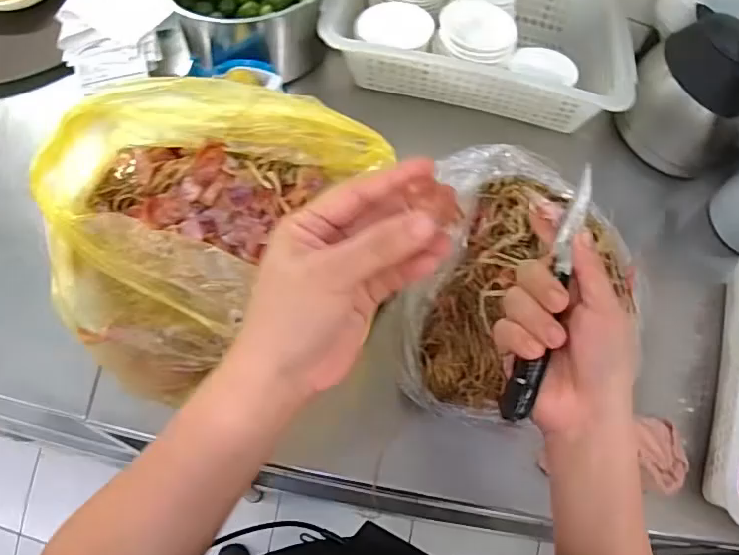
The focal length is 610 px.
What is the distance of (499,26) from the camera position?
22.49 inches

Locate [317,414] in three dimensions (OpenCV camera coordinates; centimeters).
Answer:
(-4.9, 13.0, 57.2)

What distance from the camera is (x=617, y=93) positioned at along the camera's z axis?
0.56 m

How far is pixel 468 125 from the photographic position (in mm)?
659

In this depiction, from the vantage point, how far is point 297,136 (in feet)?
1.30

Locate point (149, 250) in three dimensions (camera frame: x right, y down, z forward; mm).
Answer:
(-137, -20, 369)

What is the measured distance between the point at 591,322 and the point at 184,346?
239 millimetres

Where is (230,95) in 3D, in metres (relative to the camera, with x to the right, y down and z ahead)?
(-0.089, -0.122, 0.386)

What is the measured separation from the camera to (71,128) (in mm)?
382

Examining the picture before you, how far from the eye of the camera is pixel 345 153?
15.56 inches

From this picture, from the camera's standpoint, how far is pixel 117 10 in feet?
1.89

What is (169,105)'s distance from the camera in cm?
39.5

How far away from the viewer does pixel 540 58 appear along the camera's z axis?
61.0cm
